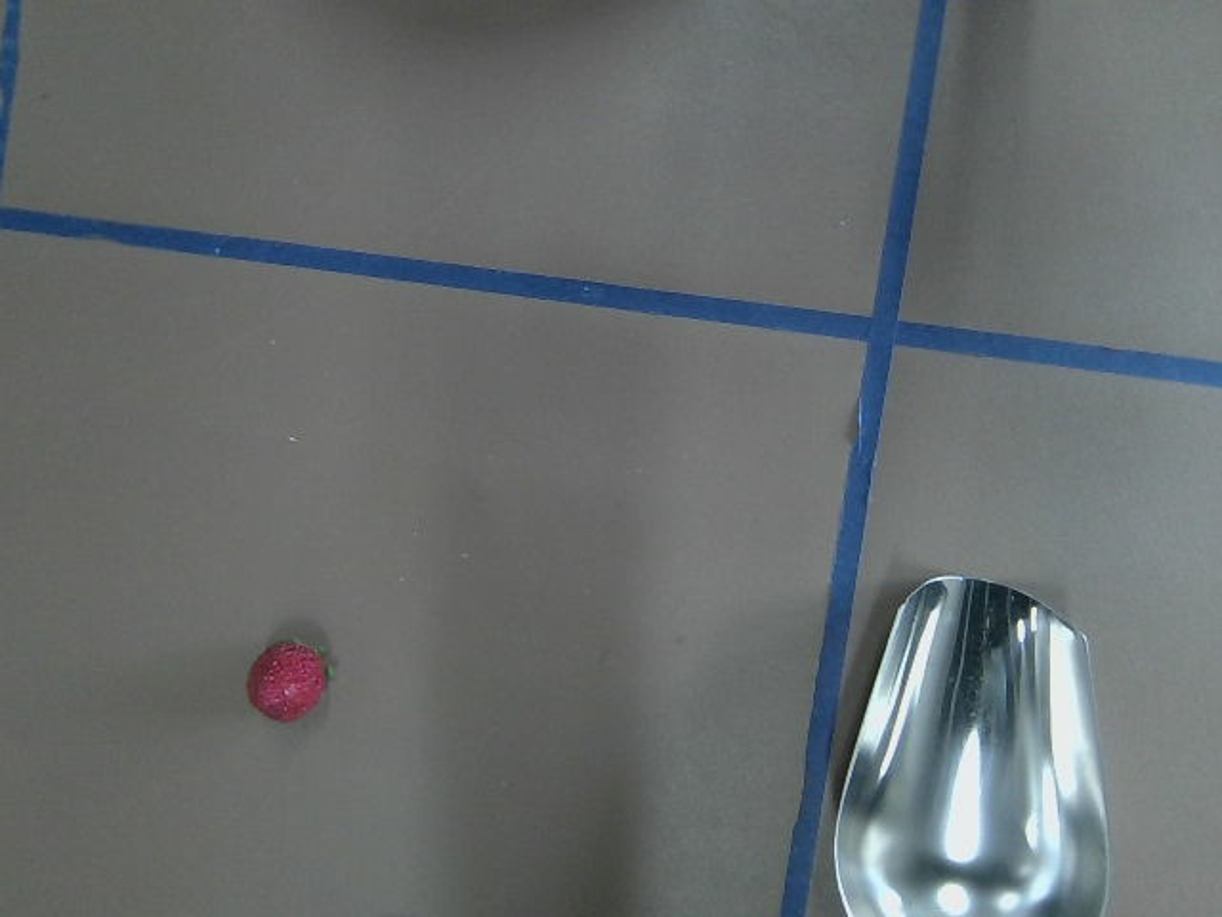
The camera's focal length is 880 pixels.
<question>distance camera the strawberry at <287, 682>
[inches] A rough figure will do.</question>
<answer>Its depth is about 14 in.</answer>
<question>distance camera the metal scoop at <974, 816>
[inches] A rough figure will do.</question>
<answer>Its depth is about 13 in.</answer>
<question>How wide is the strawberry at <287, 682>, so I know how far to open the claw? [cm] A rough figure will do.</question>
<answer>About 3 cm across.</answer>
